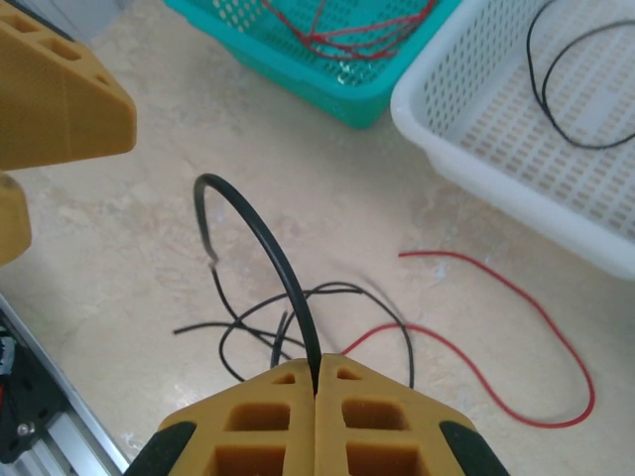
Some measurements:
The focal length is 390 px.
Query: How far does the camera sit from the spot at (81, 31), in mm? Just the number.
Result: 567
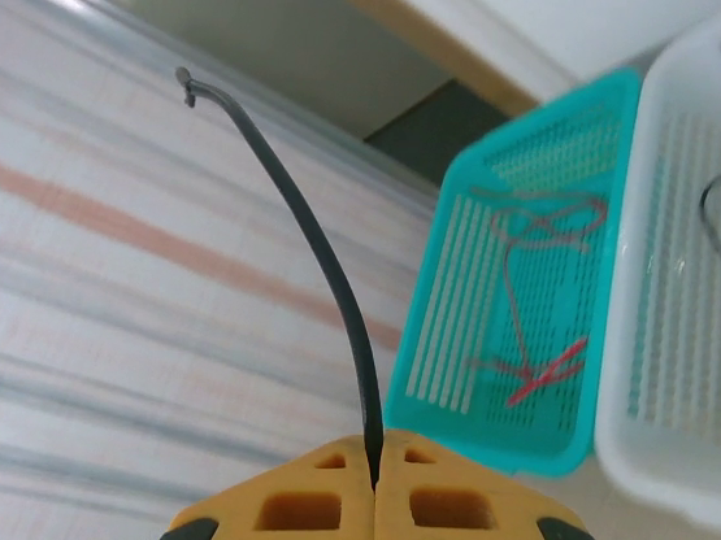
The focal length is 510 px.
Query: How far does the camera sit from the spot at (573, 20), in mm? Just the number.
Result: 560
